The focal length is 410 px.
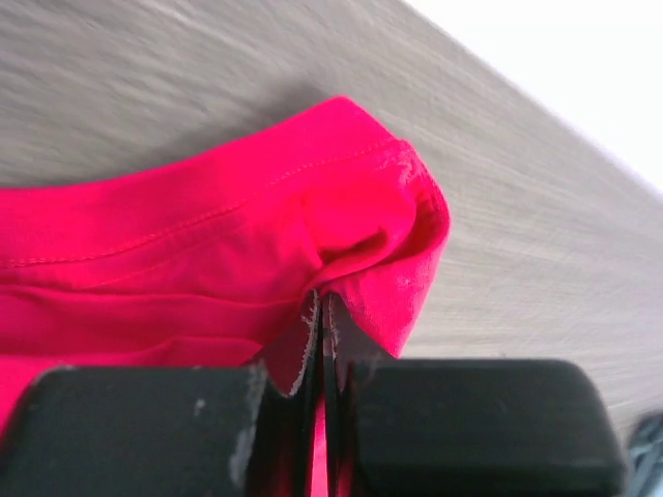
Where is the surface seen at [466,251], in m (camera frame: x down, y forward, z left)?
(0.000, 0.202, -0.067)

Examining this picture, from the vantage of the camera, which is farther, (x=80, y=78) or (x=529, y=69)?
(x=529, y=69)

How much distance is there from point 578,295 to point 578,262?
0.028m

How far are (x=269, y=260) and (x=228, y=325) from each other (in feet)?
0.083

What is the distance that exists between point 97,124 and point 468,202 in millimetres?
155

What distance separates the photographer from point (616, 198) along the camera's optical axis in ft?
0.948

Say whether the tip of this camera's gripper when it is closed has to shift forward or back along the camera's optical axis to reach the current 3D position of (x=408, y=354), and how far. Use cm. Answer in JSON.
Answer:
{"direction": "forward", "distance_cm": 4.5}

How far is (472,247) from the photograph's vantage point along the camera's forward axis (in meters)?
0.205

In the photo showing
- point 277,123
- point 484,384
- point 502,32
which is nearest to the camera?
point 484,384

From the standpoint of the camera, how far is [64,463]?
29 mm

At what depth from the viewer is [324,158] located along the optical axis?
13.6 cm

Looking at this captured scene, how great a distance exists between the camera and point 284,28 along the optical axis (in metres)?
0.125

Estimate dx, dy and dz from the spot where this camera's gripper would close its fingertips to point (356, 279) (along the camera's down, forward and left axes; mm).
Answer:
(-8, 1, -12)

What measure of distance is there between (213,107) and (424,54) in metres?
0.089

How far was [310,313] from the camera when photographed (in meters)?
0.118

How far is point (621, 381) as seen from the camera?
38.7 cm

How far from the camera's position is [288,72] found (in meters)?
0.129

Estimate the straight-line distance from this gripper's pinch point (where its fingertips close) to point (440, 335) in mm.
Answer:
85

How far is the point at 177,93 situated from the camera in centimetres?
11.2

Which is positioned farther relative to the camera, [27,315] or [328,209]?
[328,209]

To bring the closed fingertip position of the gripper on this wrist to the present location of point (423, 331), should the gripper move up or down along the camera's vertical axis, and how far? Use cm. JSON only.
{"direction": "down", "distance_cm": 2.1}

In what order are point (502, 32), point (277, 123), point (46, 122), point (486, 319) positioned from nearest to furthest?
1. point (46, 122)
2. point (277, 123)
3. point (502, 32)
4. point (486, 319)

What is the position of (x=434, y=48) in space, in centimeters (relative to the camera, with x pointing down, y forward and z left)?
(-8.1, 16.1, -4.1)

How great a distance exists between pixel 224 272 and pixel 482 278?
14.3cm

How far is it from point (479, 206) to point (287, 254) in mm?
111

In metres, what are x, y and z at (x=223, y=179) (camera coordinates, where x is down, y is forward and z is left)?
(-0.021, 0.121, 0.033)
